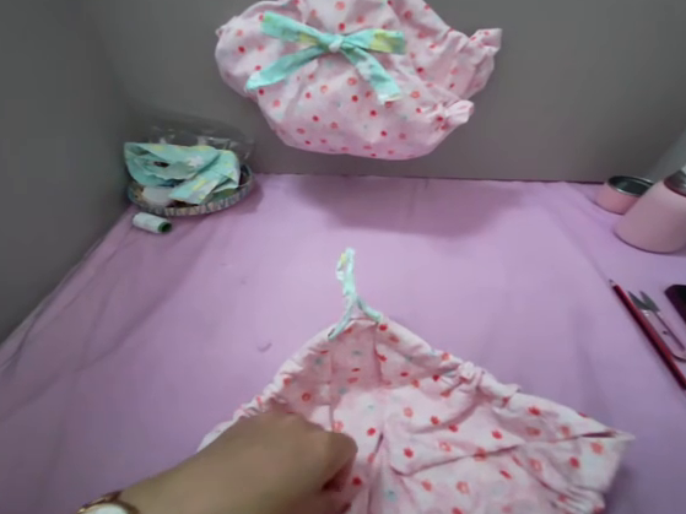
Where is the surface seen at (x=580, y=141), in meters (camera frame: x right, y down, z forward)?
(0.381, -0.247, 0.598)

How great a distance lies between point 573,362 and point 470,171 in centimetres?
40.4

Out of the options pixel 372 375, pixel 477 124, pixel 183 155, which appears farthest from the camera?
pixel 477 124

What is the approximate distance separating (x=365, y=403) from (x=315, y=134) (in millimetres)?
345

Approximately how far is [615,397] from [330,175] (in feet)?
1.65

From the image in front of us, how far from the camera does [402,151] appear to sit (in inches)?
16.22

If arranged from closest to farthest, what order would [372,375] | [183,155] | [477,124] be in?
[372,375]
[183,155]
[477,124]

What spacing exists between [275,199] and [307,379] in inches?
14.45

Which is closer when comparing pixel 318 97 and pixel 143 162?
pixel 318 97

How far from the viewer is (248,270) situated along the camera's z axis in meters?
0.45

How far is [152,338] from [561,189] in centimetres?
63.4

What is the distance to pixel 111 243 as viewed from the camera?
0.49 meters

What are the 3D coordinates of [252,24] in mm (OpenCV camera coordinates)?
(-90, -307, 347)

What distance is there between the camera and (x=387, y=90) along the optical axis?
0.31 meters

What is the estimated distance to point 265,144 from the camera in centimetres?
61.0

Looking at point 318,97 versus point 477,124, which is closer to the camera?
point 318,97

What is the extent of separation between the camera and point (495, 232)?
0.52m

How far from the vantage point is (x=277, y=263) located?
0.46m

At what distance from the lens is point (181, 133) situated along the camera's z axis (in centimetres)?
55.6

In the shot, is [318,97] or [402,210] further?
[402,210]

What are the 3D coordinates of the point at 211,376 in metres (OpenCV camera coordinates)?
(-0.121, 0.144, 0.366)

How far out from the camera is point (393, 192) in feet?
1.94

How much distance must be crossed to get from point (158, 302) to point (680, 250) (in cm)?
63.7
